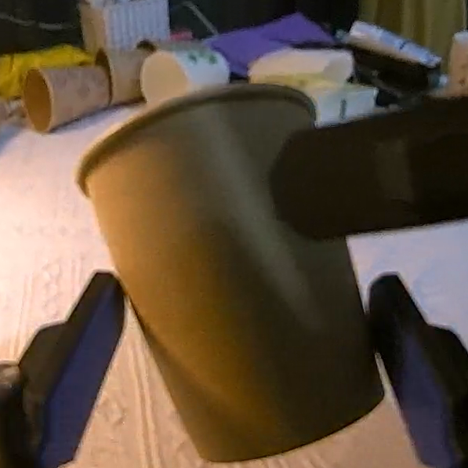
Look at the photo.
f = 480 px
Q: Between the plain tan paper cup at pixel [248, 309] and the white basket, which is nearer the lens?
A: the plain tan paper cup
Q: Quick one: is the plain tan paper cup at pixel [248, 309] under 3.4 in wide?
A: yes
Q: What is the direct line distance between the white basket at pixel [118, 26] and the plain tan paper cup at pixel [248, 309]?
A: approx. 21.1 in
